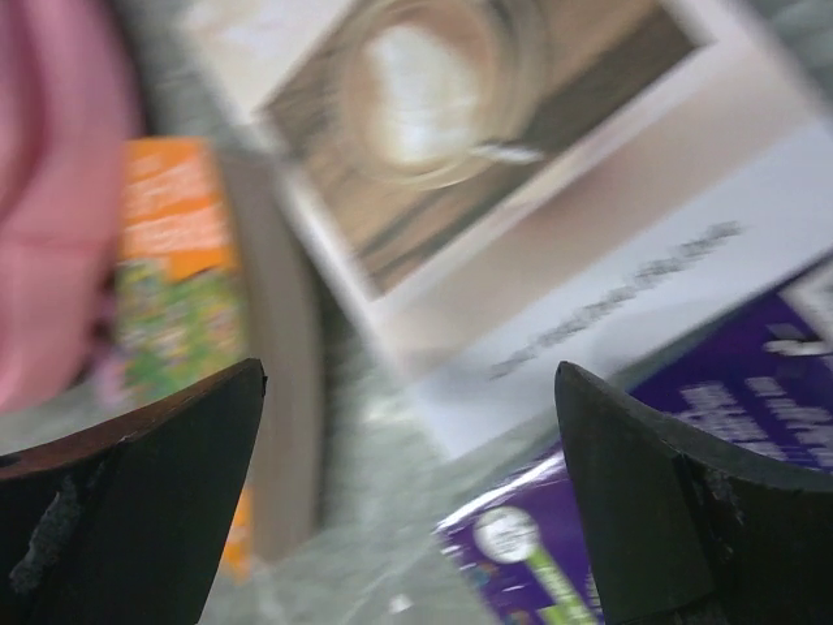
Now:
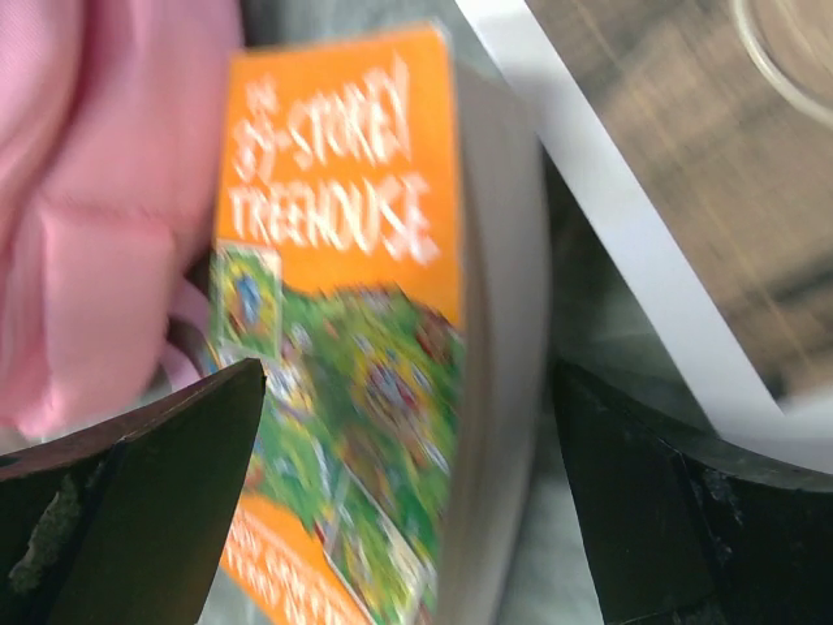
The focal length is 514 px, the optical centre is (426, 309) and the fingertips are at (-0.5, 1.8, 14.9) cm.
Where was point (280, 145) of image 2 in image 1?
[157, 193]
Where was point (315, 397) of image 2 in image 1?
[189, 344]
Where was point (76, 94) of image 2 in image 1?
[28, 168]
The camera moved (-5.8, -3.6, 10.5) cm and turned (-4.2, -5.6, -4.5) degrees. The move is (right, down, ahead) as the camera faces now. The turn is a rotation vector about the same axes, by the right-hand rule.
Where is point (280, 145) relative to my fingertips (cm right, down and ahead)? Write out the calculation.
Match in image 1: (157, 193)
Lens distortion: small
Without the rotation = (157, 193) rotated by (4.2, 5.6, 4.5) degrees = (224, 140)
Shift in x = 224 - 280 = -56 px
Pixels from centre = 224 - 426 = -202 px
Depth = (focal length * move right - pixels from centre * move ahead) / shift = (514 * (-5.8) - (-202) * 10.5) / (-56) = (-2981.2 - (-2121)) / (-56) = -860.2 / (-56) = 15.4 cm
Right of the camera = (x - centre x) * depth / focal length = (280 - 426) * 15.4 / 514 = -4.4 cm
Down from the camera = (y - centre y) * depth / focal length = (145 - 309) * 15.4 / 514 = -4.9 cm
From the fingertips = (right, down, depth) - fingertips = (-4.4, -4.9, 15.4) - (-0.5, 1.8, 14.9) = (-3.9, -6.7, 0.5) cm
Between the fingers? no
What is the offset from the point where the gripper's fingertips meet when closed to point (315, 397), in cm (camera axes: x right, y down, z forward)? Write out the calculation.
Match in image 1: (189, 344)
Lens distortion: small
Without the rotation = (189, 344) rotated by (4.2, 5.6, 4.5) degrees = (247, 290)
Shift in y = 290 - 397 = -107 px
Pixels from centre = 290 - 309 = -19 px
Depth = (focal length * move down - pixels from centre * move ahead) / shift = (514 * (-3.6) - (-19) * 10.5) / (-107) = (-1850.4 - (-199.5)) / (-107) = -1650.9 / (-107) = 15.4 cm
Right of the camera = (x - centre x) * depth / focal length = (315 - 426) * 15.4 / 514 = -3.3 cm
Down from the camera = (y - centre y) * depth / focal length = (397 - 309) * 15.4 / 514 = 2.6 cm
From the fingertips = (right, down, depth) - fingertips = (-3.3, 2.6, 15.4) - (-0.5, 1.8, 14.9) = (-2.8, 0.8, 0.5) cm
Between the fingers? maybe
